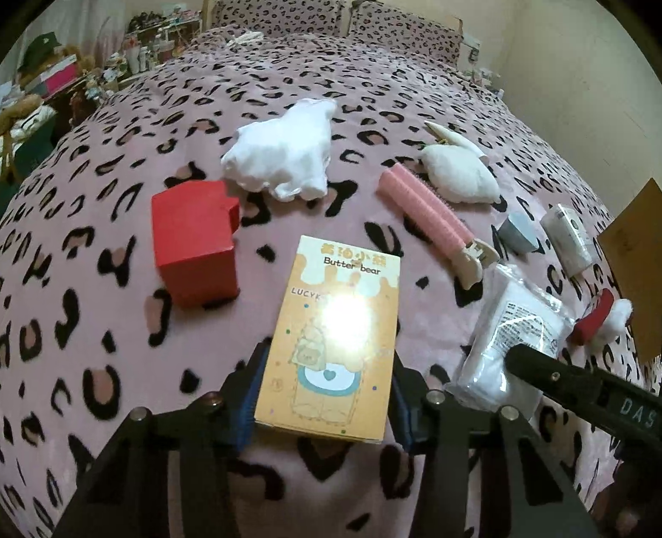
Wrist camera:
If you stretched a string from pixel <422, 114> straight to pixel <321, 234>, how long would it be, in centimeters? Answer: Approx. 32 centimeters
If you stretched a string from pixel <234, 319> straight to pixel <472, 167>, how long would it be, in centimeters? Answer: Approx. 22 centimeters
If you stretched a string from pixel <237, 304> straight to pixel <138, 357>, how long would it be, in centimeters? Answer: Approx. 7 centimeters
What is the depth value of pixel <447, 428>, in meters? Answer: Approx. 0.06 meters
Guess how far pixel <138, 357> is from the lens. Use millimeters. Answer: Approx. 109 millimeters
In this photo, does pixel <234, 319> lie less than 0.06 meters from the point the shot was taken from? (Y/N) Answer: N
